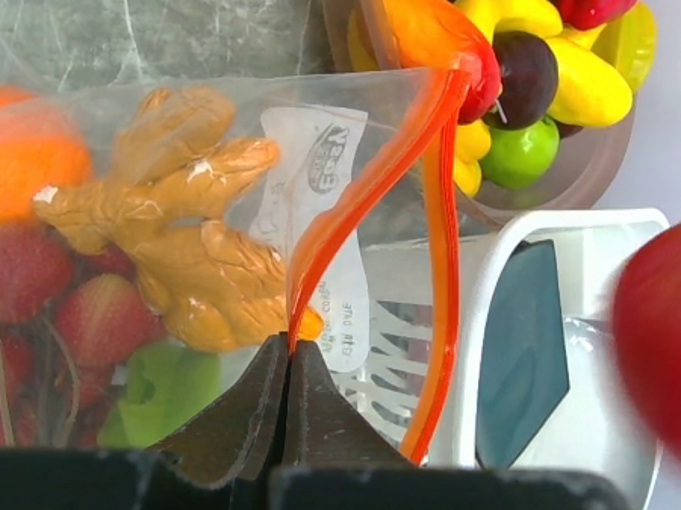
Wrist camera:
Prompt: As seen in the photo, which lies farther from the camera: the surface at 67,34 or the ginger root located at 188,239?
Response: surface at 67,34

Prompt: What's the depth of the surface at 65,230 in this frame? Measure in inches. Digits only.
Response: 9.3

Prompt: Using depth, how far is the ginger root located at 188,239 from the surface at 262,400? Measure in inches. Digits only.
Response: 6.0

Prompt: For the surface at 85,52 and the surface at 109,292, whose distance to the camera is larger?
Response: surface at 85,52

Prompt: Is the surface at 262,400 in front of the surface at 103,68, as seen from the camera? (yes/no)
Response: Yes

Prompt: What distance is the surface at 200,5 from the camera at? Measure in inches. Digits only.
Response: 15.2

